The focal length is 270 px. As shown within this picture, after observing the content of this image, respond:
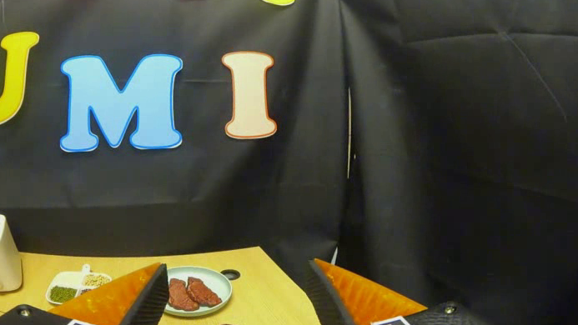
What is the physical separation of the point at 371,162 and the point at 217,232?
540mm

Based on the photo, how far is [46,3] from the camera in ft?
1.308

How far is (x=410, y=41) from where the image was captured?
0.720m

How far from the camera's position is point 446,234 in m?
0.644

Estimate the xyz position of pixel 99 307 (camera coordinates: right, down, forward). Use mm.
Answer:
(-74, 71, 75)

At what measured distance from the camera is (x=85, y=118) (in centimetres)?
56.5

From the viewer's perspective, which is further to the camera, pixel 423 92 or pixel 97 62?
pixel 423 92

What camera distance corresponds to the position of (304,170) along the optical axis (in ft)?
2.888

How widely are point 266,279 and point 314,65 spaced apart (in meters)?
0.772

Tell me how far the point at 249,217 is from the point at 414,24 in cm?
89.3

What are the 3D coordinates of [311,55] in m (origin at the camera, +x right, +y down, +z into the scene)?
(0.093, -0.423, 0.877)

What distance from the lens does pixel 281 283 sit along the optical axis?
59.4 cm

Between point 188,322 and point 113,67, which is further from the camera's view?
point 113,67

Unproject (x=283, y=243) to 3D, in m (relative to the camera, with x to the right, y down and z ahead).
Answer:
(-0.011, 0.314, 0.879)

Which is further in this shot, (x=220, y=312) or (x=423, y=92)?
(x=423, y=92)

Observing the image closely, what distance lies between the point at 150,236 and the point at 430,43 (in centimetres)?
106.4

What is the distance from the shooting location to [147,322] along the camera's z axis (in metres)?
0.088

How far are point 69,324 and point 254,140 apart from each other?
0.772 m

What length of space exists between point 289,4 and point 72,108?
0.848 metres

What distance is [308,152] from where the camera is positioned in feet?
2.898

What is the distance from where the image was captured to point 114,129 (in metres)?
0.612
